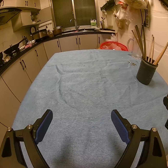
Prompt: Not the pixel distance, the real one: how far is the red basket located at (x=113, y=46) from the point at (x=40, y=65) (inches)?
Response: They're about 49.5 in apart.

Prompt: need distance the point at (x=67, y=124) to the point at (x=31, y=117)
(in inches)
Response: Best guess: 4.7 in.

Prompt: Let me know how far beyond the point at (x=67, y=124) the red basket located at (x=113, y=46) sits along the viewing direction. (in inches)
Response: 21.2 in more distance.

